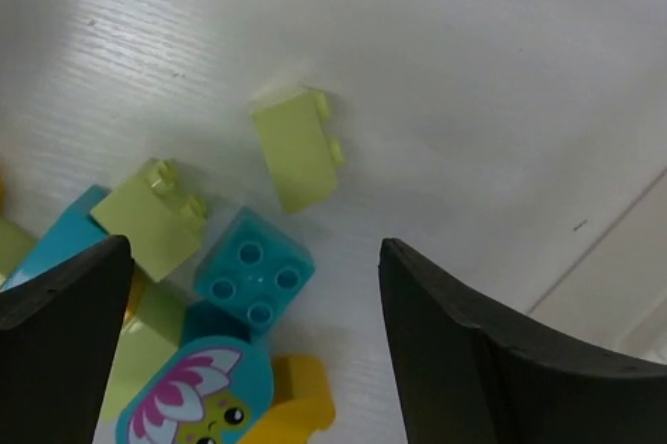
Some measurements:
finger-to-lime green brick at <305, 157> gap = 3cm
